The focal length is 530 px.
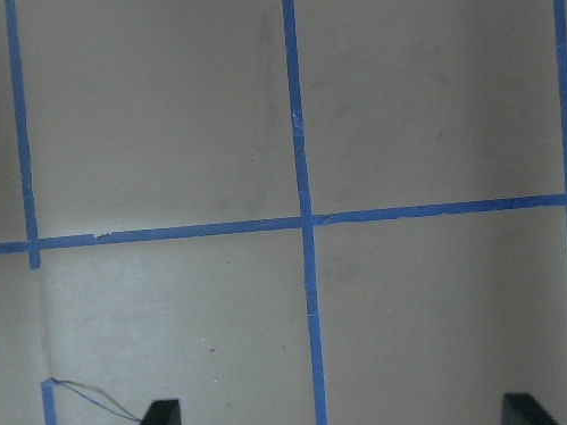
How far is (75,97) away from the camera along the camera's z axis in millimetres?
475

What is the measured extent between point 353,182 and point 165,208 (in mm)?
171

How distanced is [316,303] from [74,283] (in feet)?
0.721

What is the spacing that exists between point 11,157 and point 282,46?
0.261 metres

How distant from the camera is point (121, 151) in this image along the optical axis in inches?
18.75

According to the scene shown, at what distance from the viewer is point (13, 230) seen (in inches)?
18.98

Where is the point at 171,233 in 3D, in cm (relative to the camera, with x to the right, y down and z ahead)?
(-10.1, 1.9, 47.9)

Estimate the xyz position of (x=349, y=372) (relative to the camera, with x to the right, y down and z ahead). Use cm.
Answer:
(6.0, 14.6, 48.1)

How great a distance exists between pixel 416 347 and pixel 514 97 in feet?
0.791

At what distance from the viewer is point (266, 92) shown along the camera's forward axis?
0.471 meters

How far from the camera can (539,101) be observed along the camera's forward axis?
465mm

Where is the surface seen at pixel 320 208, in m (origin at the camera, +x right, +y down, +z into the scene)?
(0.034, -0.004, 0.475)

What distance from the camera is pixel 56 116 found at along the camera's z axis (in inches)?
18.75

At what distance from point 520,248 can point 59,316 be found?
1.386 ft

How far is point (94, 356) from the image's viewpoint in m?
0.486

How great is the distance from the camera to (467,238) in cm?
47.3

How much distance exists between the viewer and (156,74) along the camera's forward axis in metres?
0.472

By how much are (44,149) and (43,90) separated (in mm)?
52
